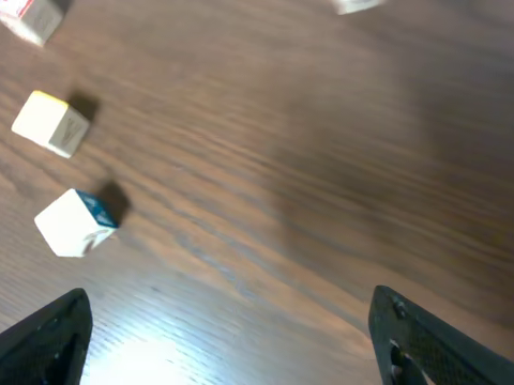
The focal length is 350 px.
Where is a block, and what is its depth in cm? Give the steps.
Position in the image: (75, 224)
Edges: (48, 244), (101, 203)
Span in the image = √((101 - 48)² + (244 - 203)²) = 67 px
Actual span ≈ 4.0 cm
Depth = focal length · actual span / span in the image = 350 · 4.0 / 67 = 20.9 cm
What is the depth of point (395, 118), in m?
0.23
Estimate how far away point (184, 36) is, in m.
0.26
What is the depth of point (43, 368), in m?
0.07
